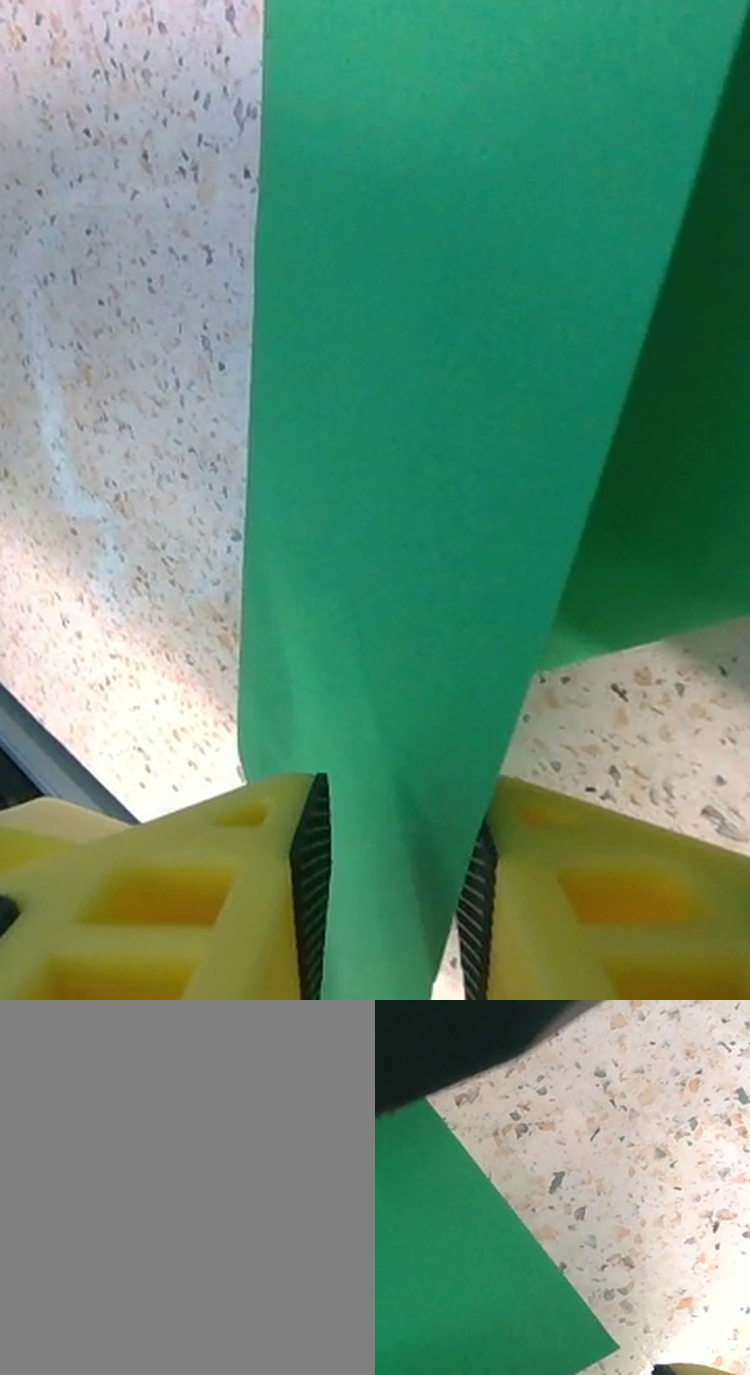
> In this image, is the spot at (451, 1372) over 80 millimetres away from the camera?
yep
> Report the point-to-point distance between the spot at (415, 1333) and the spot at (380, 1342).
The real-world distance between the spot at (415, 1333) and the spot at (380, 1342) is approximately 8 millimetres.
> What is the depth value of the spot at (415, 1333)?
The camera sees the spot at (415, 1333) at a depth of 134 millimetres.
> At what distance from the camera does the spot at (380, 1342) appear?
The distance between the lens and the spot at (380, 1342) is 132 millimetres.
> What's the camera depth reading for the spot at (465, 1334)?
From where the picture was taken, the spot at (465, 1334) is about 137 millimetres away.
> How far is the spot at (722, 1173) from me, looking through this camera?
The camera is separated from the spot at (722, 1173) by 146 millimetres.
